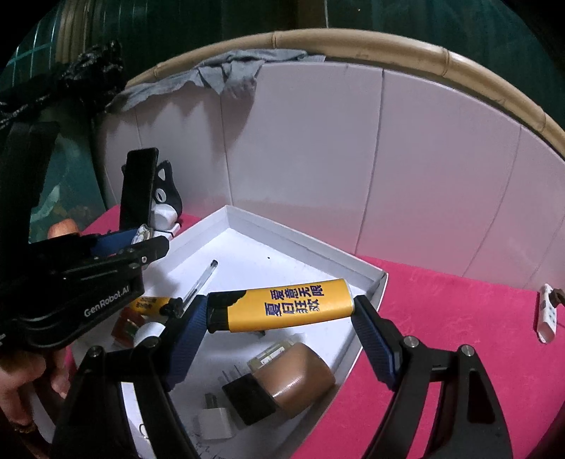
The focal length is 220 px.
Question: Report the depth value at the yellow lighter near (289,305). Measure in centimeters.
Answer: Approximately 10.5 centimeters.

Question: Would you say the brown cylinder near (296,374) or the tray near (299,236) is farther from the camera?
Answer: The tray.

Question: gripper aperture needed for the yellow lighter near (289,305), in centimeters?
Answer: Approximately 2.2 centimeters.

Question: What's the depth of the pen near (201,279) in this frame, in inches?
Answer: Approximately 10.4 inches.

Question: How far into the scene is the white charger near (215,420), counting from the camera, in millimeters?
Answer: Approximately 119 millimeters.

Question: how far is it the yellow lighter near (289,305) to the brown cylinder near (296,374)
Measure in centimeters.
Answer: Approximately 7.2 centimeters.

